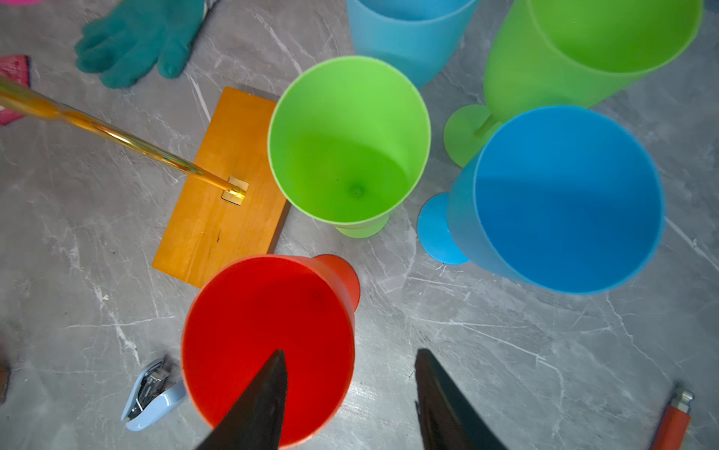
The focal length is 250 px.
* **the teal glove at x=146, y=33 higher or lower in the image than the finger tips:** higher
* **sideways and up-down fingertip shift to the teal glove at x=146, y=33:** left by 10.1 in, then up by 5.5 in
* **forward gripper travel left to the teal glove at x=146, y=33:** 12.9 in
